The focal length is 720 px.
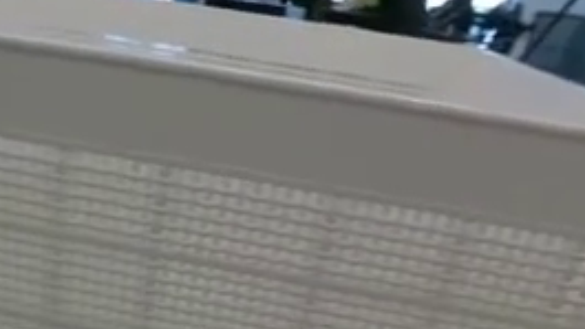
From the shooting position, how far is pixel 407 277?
178 mm

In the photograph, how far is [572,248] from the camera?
17.5 centimetres

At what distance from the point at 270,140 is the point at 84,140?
44 mm

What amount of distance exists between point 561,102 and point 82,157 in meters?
0.182

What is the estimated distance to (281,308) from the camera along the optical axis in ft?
0.597

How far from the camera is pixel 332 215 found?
0.570ft

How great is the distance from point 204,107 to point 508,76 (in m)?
0.232

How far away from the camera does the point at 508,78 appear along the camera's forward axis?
0.361 meters

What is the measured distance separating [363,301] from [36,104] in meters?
0.093

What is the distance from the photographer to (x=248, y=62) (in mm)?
435

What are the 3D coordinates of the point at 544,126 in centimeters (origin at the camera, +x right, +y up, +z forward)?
(5.3, 0.8, 16.5)

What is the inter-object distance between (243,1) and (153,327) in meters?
1.115

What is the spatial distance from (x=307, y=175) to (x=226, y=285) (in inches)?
1.42

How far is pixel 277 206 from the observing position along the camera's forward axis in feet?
0.568

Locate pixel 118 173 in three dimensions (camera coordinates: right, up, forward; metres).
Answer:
(-0.043, -0.002, 0.171)

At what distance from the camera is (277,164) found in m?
0.169

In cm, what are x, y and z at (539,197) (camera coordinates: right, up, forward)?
(5.5, -0.8, 17.1)

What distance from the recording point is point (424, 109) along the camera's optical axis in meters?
0.163
